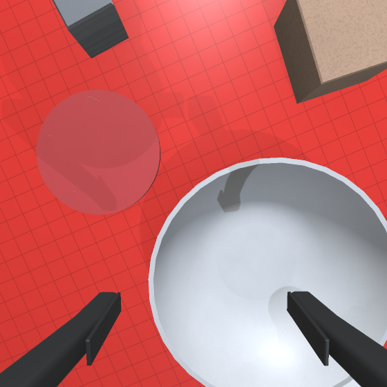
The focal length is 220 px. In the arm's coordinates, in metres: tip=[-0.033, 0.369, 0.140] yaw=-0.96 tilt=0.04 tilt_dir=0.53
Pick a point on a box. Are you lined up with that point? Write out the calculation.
Box: at (332, 43)
Going straight down, the gripper lands at: (200, 255)
Offset right in the picture: about 0.081 m
Offset up in the picture: about 0.139 m
Picture right, in the arm's axes = (cos(yaw), sin(yaw)) = (cos(-0.96), sin(-0.96)) = (0.574, -0.819)
Picture up, in the arm's axes = (-sin(yaw), cos(yaw)) = (0.819, 0.574)
Move = offset right * picture right + offset up * picture up = 0.081 * (0.574, -0.819) + 0.139 * (0.819, 0.574) = (0.160, 0.013) m
Target = tip + move = (-0.033, 0.369) + (0.160, 0.013) = (0.127, 0.382) m
Distance to move = sqrt(0.160^2 + 0.013^2) = 0.161 m
Lined up (within 0.02 m)? 0.161 >= 0.02, so no
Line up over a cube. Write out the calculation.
Cube: at (92, 24)
Going straight down, the gripper lands at: (200, 255)
Offset right in the picture: about -0.067 m
Offset up in the picture: about 0.158 m
Picture right, in the arm's axes = (cos(yaw), sin(yaw)) = (cos(-0.96), sin(-0.96)) = (0.574, -0.819)
Picture up, in the arm's axes = (-sin(yaw), cos(yaw)) = (0.819, 0.574)
Move = offset right * picture right + offset up * picture up = -0.067 * (0.574, -0.819) + 0.158 * (0.819, 0.574) = (0.091, 0.146) m
Target = tip + move = (-0.033, 0.369) + (0.091, 0.146) = (0.058, 0.515) m
Distance to move = sqrt(0.091^2 + 0.146^2) = 0.172 m
Lined up already (within 0.02 m)? 0.172 >= 0.02, so no
